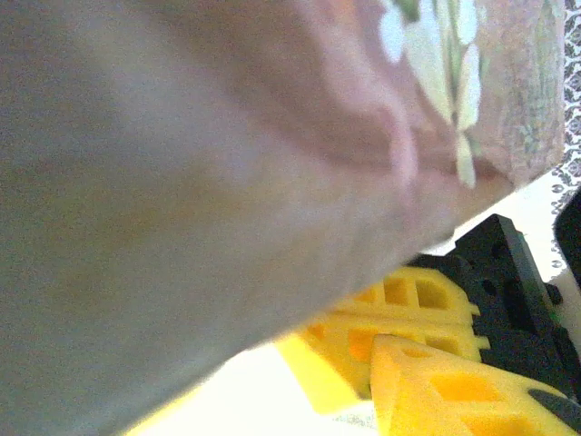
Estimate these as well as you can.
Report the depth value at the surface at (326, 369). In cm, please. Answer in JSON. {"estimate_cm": 10.7}
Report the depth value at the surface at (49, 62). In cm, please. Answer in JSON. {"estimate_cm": 8.7}
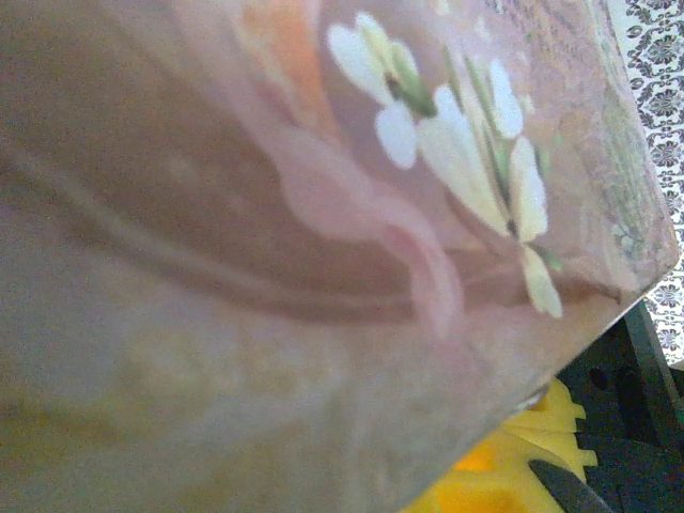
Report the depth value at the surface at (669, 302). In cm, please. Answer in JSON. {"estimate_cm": 53.5}
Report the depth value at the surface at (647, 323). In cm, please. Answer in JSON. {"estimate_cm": 12.5}
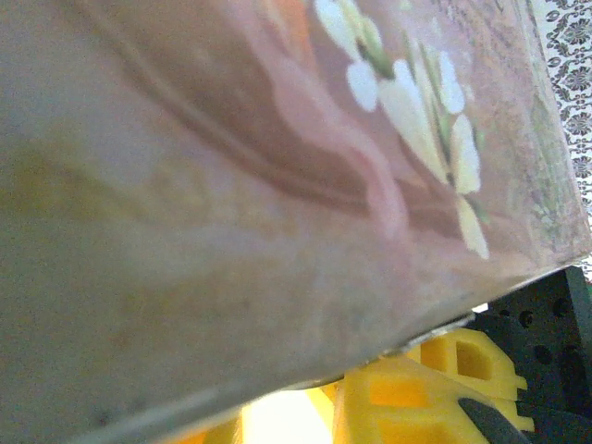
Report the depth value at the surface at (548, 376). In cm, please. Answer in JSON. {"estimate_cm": 11.2}
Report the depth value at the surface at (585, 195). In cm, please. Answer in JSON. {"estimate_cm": 51.3}
